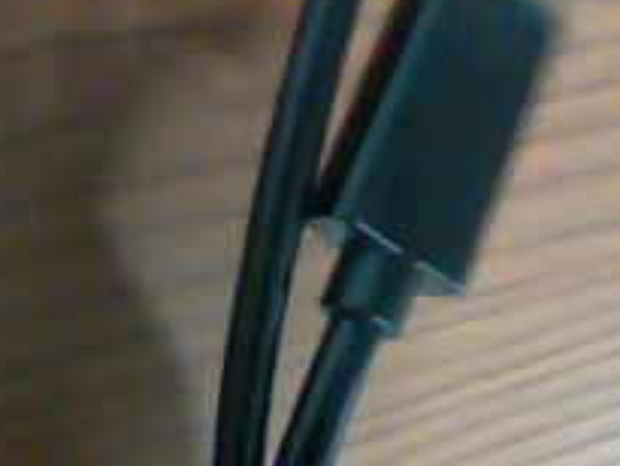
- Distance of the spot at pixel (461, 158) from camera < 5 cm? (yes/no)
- No.
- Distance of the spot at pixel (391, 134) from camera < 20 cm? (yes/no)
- Yes.
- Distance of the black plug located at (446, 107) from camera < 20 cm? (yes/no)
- Yes.
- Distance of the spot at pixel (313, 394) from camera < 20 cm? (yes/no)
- Yes.
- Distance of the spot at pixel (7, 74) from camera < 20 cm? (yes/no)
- Yes.
